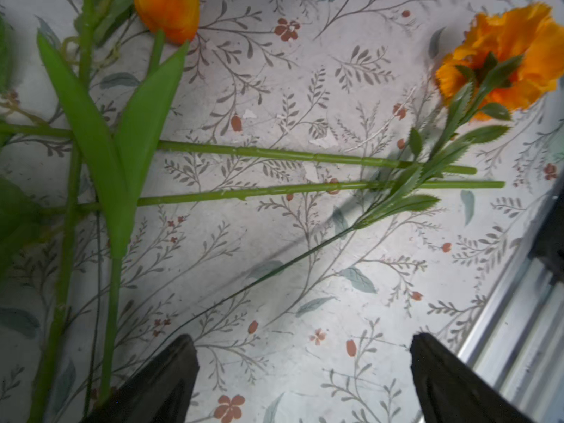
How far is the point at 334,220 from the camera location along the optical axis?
0.168m

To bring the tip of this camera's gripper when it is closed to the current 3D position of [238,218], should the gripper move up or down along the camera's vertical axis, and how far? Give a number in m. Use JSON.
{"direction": "up", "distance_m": 0.046}

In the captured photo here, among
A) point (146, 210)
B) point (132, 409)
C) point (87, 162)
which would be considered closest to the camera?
point (132, 409)

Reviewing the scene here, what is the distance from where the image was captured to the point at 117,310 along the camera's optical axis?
0.494 ft

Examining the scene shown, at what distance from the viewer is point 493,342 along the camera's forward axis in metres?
0.172

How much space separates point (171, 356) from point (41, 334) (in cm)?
11.8

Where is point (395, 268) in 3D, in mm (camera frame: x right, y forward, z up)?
(85, 170, -40)

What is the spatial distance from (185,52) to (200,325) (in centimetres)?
15.4

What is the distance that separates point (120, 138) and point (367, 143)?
0.156m

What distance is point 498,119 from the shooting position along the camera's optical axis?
16.9 centimetres

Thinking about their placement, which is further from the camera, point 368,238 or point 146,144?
point 368,238

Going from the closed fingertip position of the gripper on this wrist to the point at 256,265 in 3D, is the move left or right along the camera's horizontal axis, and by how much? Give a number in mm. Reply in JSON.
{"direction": "left", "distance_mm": 25}

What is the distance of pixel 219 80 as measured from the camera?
169 millimetres

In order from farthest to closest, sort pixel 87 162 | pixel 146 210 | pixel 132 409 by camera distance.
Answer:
1. pixel 146 210
2. pixel 87 162
3. pixel 132 409

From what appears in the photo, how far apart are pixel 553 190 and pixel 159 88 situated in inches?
12.30

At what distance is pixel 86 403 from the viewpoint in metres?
0.146

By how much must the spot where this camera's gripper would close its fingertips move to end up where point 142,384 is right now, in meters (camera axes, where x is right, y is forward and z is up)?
(-0.048, -0.023, 0.003)

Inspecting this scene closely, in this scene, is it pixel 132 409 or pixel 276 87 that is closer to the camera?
pixel 132 409

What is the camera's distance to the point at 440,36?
7.46 inches

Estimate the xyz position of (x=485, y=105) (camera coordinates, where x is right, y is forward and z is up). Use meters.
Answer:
(0.152, 0.165, 0.074)

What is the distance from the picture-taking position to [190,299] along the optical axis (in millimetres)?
155

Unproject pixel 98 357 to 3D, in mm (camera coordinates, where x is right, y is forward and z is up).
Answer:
(-106, 148, -80)

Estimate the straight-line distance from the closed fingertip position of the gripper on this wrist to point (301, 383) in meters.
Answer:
0.084

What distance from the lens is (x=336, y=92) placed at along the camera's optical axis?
0.577ft

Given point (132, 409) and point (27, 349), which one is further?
point (27, 349)

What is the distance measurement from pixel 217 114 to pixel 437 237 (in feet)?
0.602

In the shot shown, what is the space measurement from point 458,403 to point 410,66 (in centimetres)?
20.9
